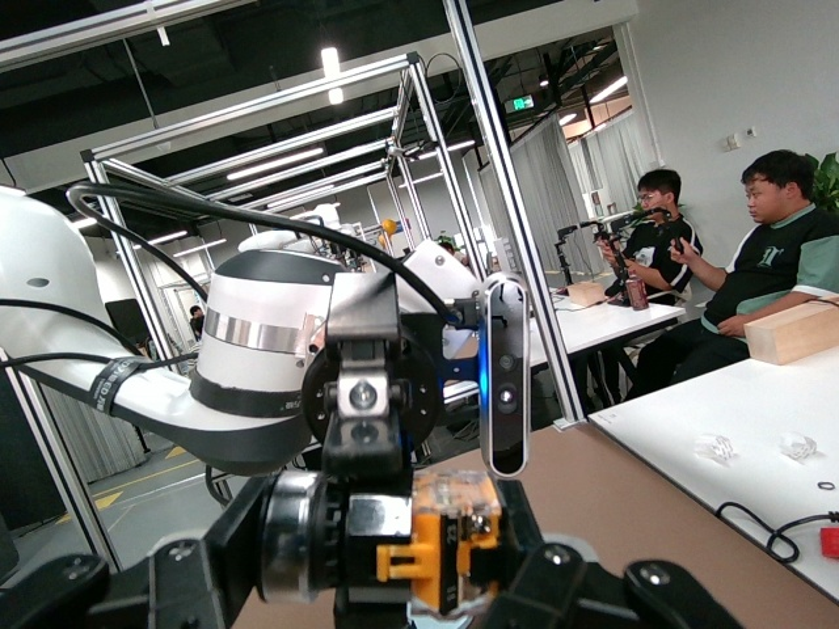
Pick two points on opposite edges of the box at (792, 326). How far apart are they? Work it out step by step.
Actual size ≈ 11.8 cm
Edge pixels: (787, 309), (803, 356)
Apparent size = √((803 - 787)² + (356 - 309)²) = 50 px
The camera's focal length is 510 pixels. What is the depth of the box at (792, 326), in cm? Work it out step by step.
Distance = focal length · actual size / apparent size = 510 · 11.8 / 50 = 120.4 cm
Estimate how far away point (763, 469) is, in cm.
83.8
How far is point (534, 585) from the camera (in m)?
0.102
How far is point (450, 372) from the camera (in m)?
0.240
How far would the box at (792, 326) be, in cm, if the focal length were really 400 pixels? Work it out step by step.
Distance = focal length · actual size / apparent size = 400 · 11.8 / 50 = 94.4 cm
